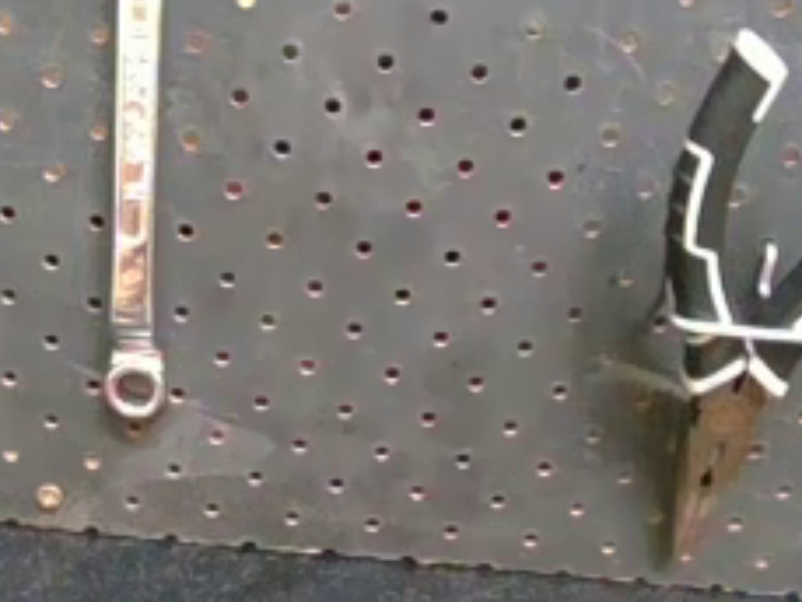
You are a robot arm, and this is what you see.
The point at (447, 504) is 2 cm above the counter.
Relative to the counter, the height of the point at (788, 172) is 14 cm.
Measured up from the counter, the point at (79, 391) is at 5 cm.
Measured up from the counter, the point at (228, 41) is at 16 cm.
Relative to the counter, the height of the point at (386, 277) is 10 cm.
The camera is 23 cm above the counter.
